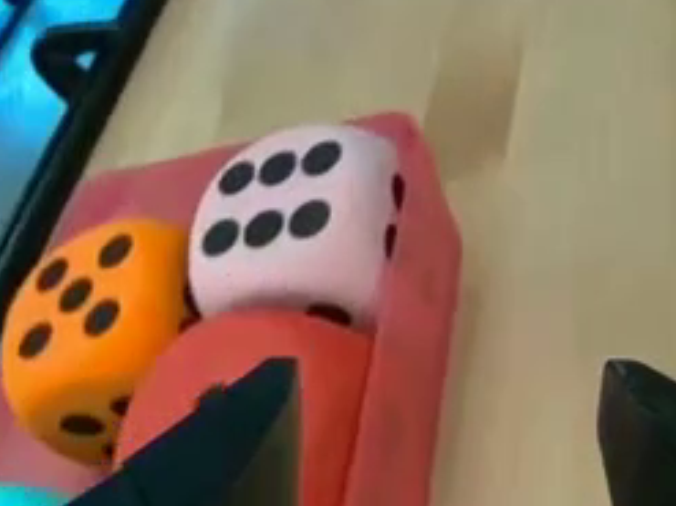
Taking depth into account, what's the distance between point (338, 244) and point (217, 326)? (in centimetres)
4.9 cm.
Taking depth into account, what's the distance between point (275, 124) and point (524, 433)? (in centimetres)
24.2 cm.
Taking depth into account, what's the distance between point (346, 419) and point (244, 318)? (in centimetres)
5.2 cm.
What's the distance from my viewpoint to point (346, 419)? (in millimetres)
266 mm.
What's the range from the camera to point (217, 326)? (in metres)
0.297 m.
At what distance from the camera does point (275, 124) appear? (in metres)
0.489 m.
